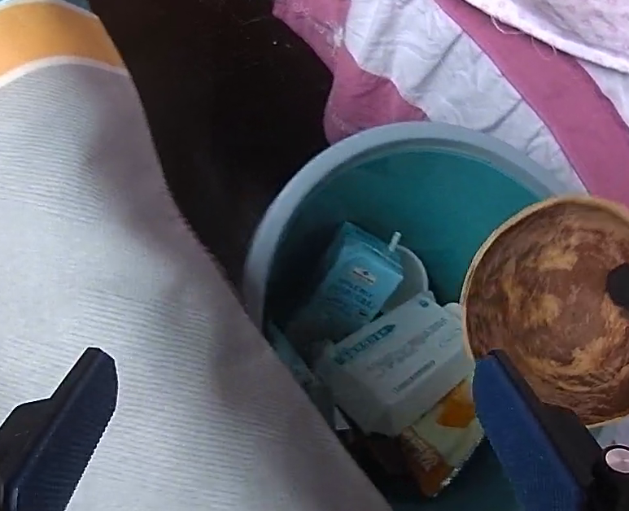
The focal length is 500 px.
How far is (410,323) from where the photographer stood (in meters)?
0.35

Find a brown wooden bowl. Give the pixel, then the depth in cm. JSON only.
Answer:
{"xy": [565, 313], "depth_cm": 21.4}

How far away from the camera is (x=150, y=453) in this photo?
0.468 ft

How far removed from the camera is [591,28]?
0.26 meters

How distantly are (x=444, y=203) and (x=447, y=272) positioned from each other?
0.09 meters

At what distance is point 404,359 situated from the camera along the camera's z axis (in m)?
0.33

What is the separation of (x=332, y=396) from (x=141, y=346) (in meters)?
0.18

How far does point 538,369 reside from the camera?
21.6 centimetres

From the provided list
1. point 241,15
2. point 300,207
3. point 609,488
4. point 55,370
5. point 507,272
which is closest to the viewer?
point 609,488

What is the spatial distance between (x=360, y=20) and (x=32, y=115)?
34.2cm

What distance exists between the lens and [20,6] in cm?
18.7

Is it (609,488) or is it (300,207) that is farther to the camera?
(300,207)

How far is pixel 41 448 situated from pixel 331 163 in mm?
203

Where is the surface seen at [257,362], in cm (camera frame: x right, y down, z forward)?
(-2.0, 3.8, 17.4)

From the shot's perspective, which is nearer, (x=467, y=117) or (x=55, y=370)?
(x=55, y=370)

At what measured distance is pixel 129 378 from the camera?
0.488 feet

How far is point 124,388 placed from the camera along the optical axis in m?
0.15

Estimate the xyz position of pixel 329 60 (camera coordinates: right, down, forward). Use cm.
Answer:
(1.9, -23.5, 57.4)

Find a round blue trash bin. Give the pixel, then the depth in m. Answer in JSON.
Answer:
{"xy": [272, 216], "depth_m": 0.234}
